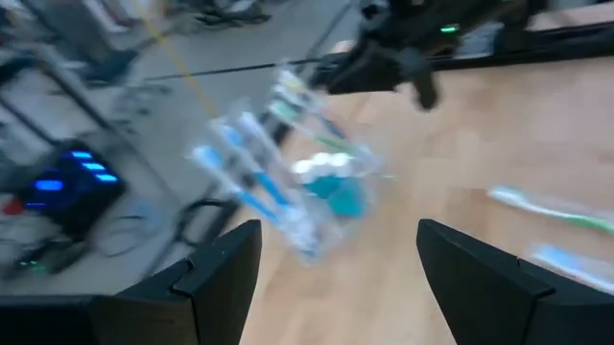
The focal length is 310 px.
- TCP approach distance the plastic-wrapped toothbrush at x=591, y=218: 18.2 cm
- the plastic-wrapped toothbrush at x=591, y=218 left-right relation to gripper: right
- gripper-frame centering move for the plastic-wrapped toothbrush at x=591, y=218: right 27.5 cm, down 9.2 cm
